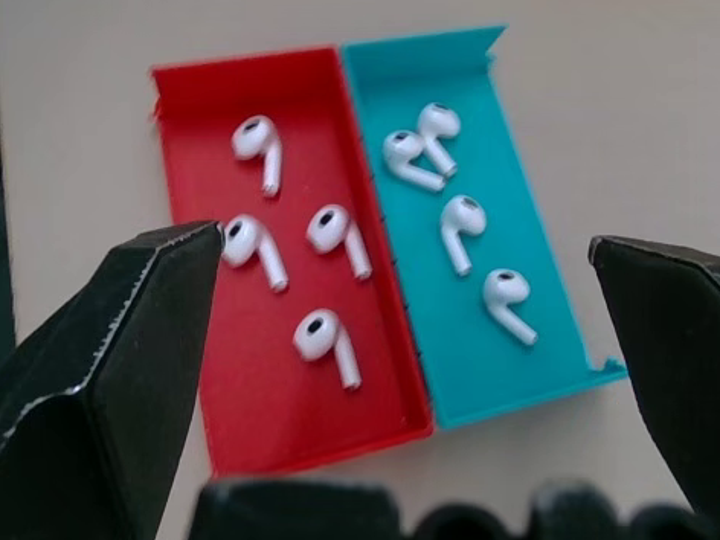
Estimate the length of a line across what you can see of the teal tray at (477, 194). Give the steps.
Physical size ≈ 15.4 cm
Edge pixels: (436, 34), (532, 403)
Apparent size = √((532 − 436)² + (403 − 34)²) = 381 px
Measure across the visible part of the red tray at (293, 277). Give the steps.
Physical size ≈ 15.1 cm
Edge pixels: (255, 56), (325, 462)
Apparent size = √((325 − 255)² + (462 − 56)²) = 412 px
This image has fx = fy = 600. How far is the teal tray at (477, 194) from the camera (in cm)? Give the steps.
Distance = focal length × physical size ÷ apparent size = 600 × 15.4 ÷ 381 = 24.3 cm
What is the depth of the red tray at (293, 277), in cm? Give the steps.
Distance = focal length × physical size ÷ apparent size = 600 × 15.1 ÷ 412 = 22.0 cm
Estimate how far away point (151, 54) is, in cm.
25.4
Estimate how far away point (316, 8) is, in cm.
27.7
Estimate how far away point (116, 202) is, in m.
0.23
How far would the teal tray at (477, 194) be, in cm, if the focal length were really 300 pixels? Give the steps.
Distance = focal length × physical size ÷ apparent size = 300 × 15.4 ÷ 381 = 12.1 cm
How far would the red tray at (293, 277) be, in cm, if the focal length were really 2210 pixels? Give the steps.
Distance = focal length × physical size ÷ apparent size = 2210 × 15.1 ÷ 412 = 81.0 cm
